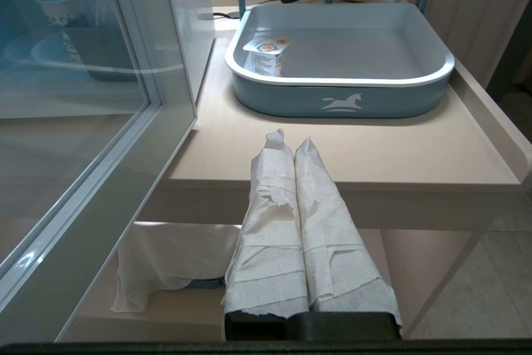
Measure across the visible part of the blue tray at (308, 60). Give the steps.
Real size ≈ 34.0 cm
Edge pixels: (225, 60), (453, 60)
Size in the image = 453 - 225 = 228 px
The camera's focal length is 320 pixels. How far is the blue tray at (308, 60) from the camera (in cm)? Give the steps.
Distance from the camera = focal length · real size / size in the image = 320 · 34.0 / 228 = 47.7 cm
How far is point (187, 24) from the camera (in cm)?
44.9
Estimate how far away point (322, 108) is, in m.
0.459
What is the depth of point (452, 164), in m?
0.393
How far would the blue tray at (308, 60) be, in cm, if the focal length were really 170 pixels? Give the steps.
Distance from the camera = focal length · real size / size in the image = 170 · 34.0 / 228 = 25.4 cm
